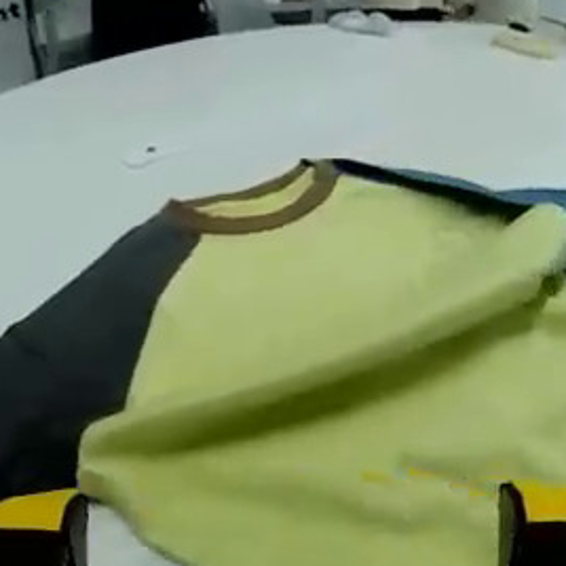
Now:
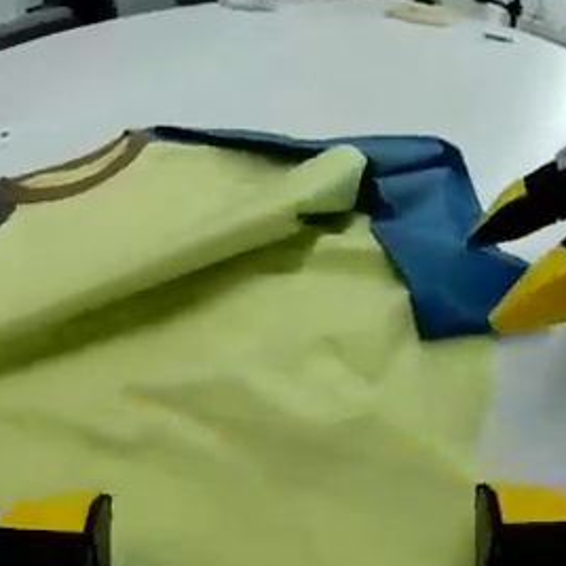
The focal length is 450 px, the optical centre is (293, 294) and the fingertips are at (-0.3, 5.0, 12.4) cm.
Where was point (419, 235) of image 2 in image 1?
out of view
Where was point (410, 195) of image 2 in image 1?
out of view
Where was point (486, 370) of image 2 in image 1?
out of view
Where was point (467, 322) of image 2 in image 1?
out of view
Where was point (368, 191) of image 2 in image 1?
out of view
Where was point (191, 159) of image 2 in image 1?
[384, 199]
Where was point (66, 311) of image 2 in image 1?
[317, 377]
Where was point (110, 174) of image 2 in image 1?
[306, 209]
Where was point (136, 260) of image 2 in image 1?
[387, 324]
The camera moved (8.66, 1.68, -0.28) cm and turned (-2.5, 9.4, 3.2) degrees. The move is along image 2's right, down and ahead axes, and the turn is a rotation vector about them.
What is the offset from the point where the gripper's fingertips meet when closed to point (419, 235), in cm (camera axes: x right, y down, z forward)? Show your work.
Match in image 1: out of view, so can't triangulate
Depth by eye ≈ 25.1 cm
Right of the camera ≈ 7.3 cm
Down from the camera ≈ -3.4 cm
Offset = (right, down, depth) - fingertips = (7.3, -3.4, 25.1) - (-0.3, 5.0, 12.4) = (7.6, -8.4, 12.7) cm
Between the fingers? no
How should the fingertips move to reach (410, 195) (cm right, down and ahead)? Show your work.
Match in image 1: out of view, so can't triangulate
Depth by eye ≈ 29.6 cm
Right of the camera ≈ 8.1 cm
Down from the camera ≈ -6.8 cm
Offset = (right, down, depth) - fingertips = (8.1, -6.8, 29.6) - (-0.3, 5.0, 12.4) = (8.4, -11.8, 17.2) cm
Between the fingers? no
